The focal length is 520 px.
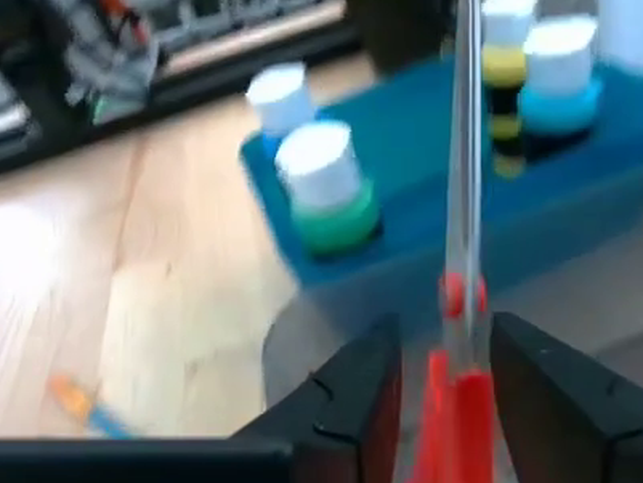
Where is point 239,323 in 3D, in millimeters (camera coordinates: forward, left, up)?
(278, 41, -43)

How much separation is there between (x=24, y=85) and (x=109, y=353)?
306mm

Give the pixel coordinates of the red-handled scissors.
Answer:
(451,377)

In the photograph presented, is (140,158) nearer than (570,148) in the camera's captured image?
No

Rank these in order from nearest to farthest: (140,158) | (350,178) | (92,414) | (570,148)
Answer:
(350,178), (570,148), (92,414), (140,158)

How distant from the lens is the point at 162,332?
292 mm

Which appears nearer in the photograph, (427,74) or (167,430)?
(167,430)

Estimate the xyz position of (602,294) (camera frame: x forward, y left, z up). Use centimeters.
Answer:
(21.8, -12.6, -2.4)

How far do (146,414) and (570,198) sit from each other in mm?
214

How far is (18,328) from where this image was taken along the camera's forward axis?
337 millimetres

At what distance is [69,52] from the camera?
49.6 centimetres

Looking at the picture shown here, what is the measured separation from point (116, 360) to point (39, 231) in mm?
182

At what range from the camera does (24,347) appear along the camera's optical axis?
1.049ft

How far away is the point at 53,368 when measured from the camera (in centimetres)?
29.9

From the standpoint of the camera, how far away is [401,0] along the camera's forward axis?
1.263 ft

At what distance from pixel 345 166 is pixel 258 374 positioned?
0.116m

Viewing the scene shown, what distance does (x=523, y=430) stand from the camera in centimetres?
8.2

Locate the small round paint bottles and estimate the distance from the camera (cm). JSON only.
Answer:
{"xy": [319, 169], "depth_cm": 18.0}

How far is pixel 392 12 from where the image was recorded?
393mm
